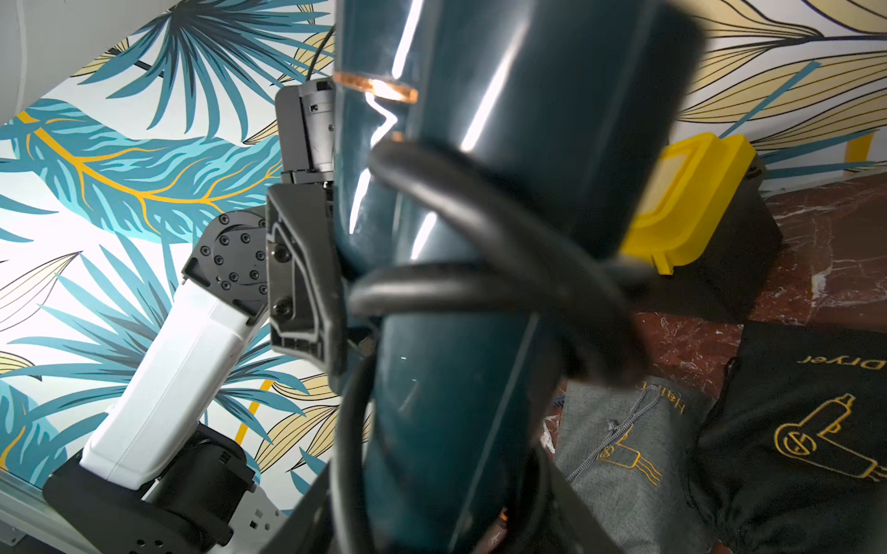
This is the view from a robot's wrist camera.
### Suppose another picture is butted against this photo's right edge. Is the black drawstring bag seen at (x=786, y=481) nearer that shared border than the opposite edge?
yes

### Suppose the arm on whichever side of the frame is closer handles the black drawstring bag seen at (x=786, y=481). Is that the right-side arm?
yes

